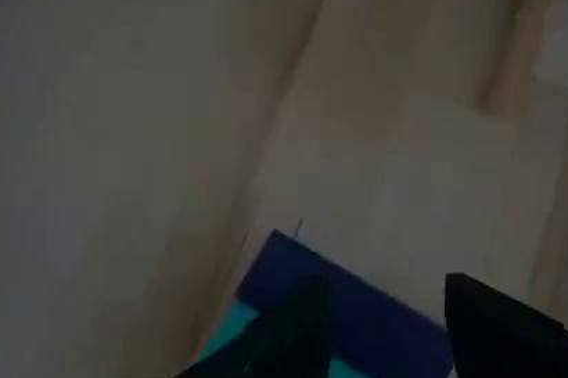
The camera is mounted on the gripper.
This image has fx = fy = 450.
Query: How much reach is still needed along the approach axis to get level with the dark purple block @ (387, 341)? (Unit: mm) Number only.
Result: 29
